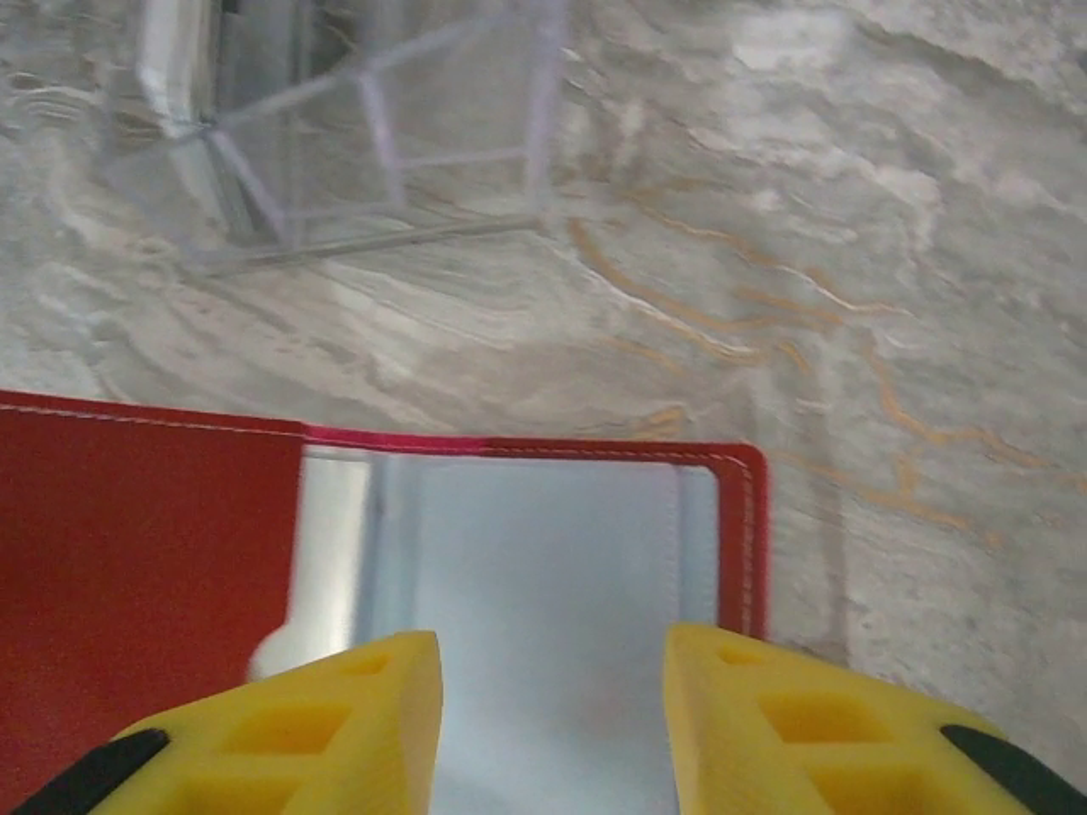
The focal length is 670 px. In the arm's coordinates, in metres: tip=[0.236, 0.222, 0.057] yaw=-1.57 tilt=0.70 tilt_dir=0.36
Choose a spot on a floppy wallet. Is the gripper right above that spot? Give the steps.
Floppy wallet: pixel (549, 603)
Going straight down, the gripper lands at: (611, 625)
Gap right in the image: about -0.013 m
Gap up in the image: about 0.004 m
Image right, in the arm's axes = (cos(yaw), sin(yaw)) = (cos(-1.57), sin(-1.57)) = (0.001, -1.000)
Image up, in the arm's axes = (-sin(yaw), cos(yaw)) = (1.000, 0.001)
Move = gap right * image right + gap up * image up = -0.013 * (0.001, -1.000) + 0.004 * (1.000, 0.001) = (0.004, 0.013) m
Target = tip + move = (0.236, 0.222) + (0.004, 0.013) = (0.240, 0.235) m
Length of the move = sqrt(0.004^2 + 0.013^2) = 0.014 m
Lined up (within 0.02 m)? 0.014 < 0.02, so yes
